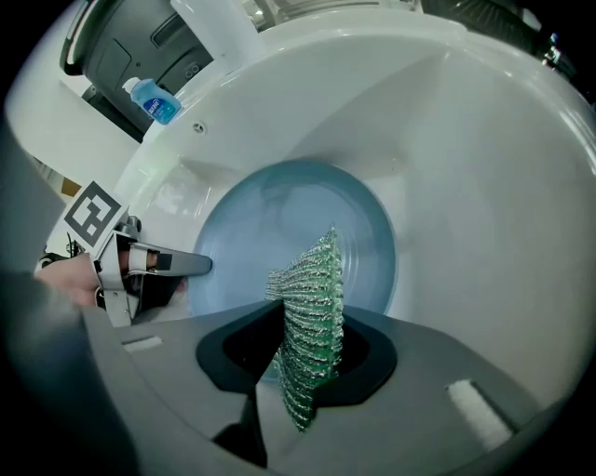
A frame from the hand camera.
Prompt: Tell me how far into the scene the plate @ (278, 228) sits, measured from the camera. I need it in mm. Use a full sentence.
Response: Looking through the camera, the plate @ (278, 228) is about 184 millimetres away.

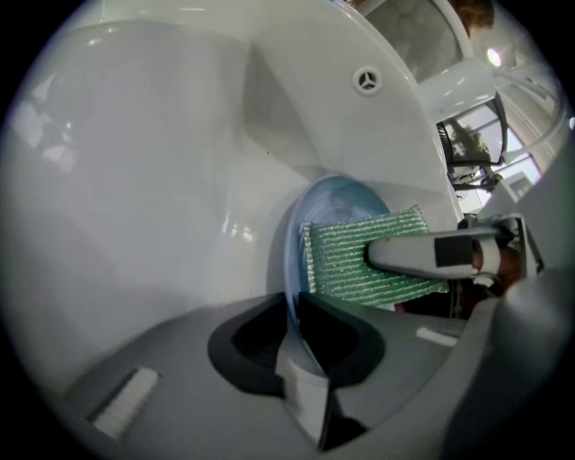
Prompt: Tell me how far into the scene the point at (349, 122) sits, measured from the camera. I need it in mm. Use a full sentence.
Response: Looking through the camera, the point at (349, 122) is about 109 millimetres away.

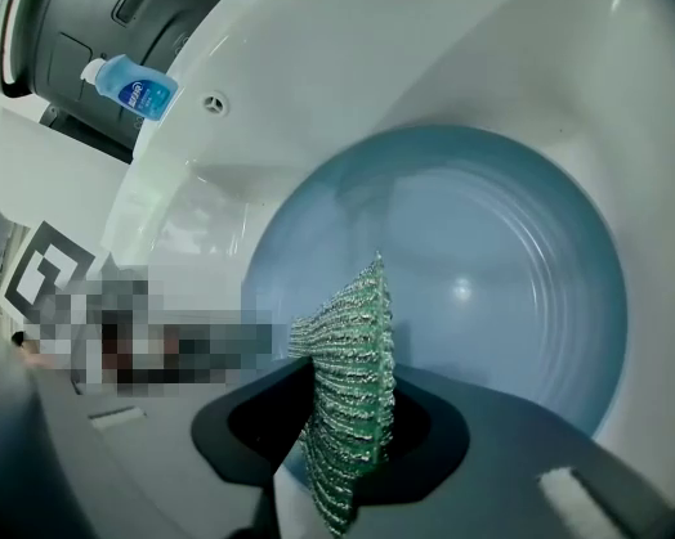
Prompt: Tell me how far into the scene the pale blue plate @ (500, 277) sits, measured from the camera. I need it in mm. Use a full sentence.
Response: Looking through the camera, the pale blue plate @ (500, 277) is about 97 millimetres away.

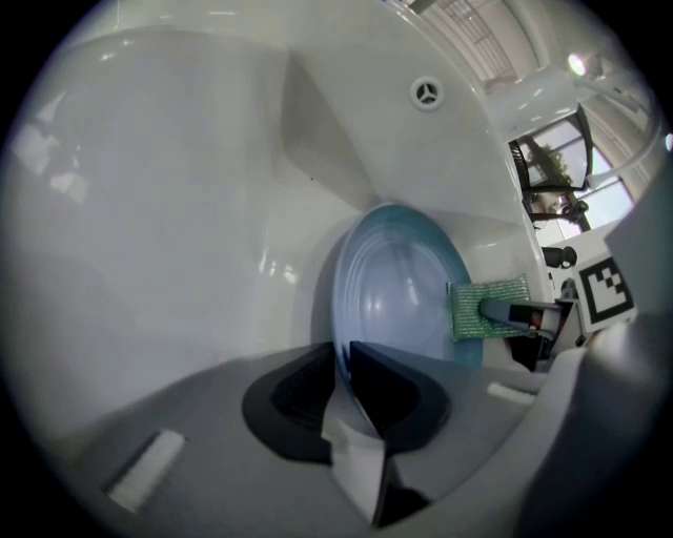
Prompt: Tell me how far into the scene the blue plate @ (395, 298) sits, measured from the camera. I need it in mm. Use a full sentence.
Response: Looking through the camera, the blue plate @ (395, 298) is about 150 millimetres away.

